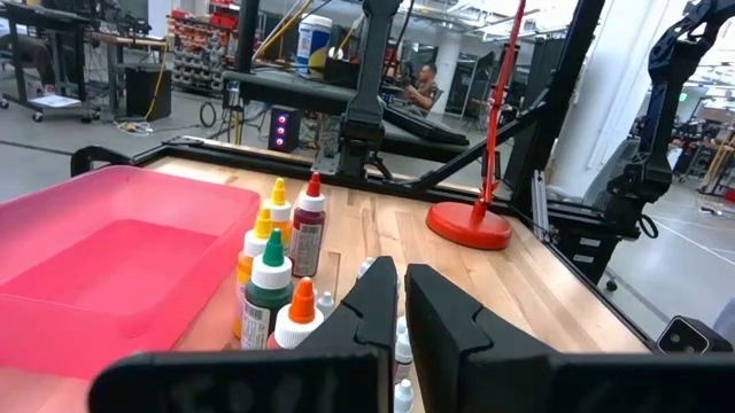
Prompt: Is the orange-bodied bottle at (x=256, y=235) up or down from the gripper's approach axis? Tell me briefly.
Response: Shift down.

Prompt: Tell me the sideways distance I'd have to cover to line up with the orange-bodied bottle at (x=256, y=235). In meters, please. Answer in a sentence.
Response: The TCP must translate sideways to align with the orange-bodied bottle at (x=256, y=235), by 0.101 m left.

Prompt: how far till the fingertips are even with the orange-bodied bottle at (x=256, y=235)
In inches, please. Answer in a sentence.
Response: Only counting the approach direction, the orange-bodied bottle at (x=256, y=235) is forward of the fingertip plane by 6.7 in.

